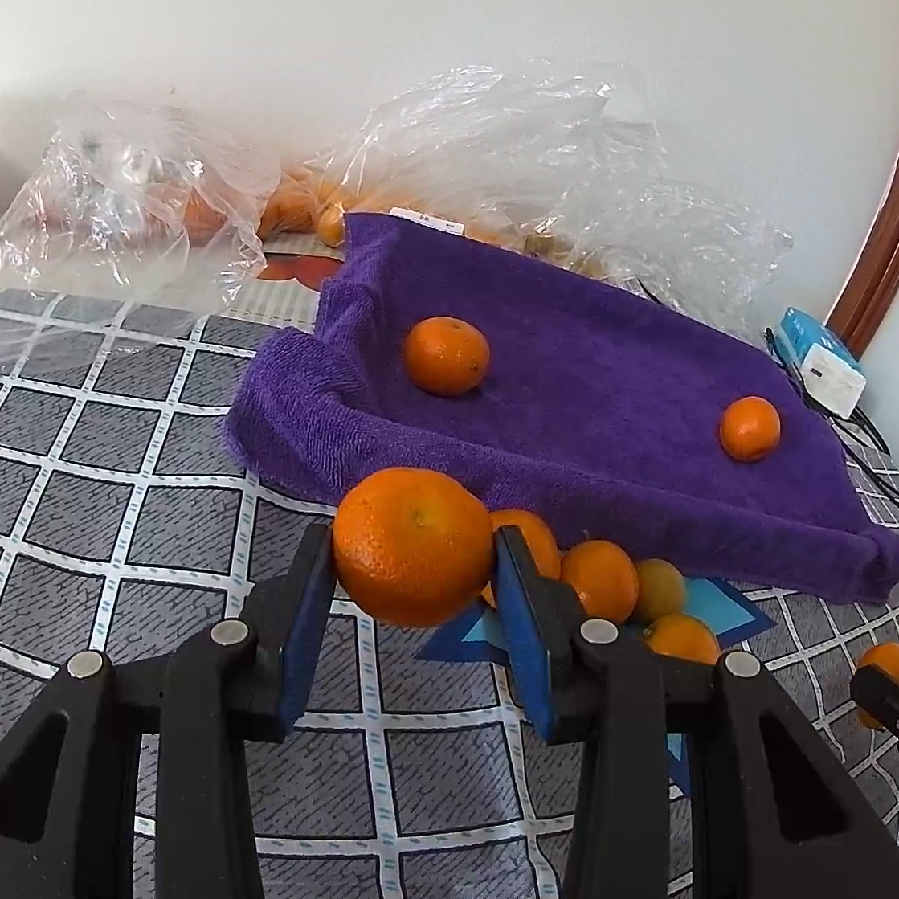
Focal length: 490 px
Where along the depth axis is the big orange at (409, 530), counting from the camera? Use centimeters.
Depth: 10.7 centimeters.
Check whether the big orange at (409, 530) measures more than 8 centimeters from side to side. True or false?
false
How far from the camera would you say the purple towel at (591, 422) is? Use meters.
Maybe 0.253 meters.
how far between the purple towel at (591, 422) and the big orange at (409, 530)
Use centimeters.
Approximately 17.7 centimeters.
